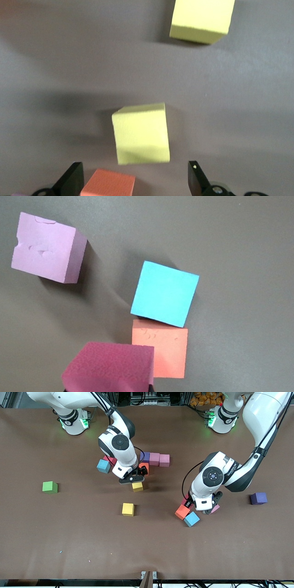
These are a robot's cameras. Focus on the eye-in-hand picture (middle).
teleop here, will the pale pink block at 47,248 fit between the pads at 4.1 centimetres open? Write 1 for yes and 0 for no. 0
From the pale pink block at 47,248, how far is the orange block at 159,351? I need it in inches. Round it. Just about 7 inches.
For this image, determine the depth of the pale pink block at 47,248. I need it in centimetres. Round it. That's 22 centimetres.
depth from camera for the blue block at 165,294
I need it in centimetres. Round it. Around 23 centimetres.
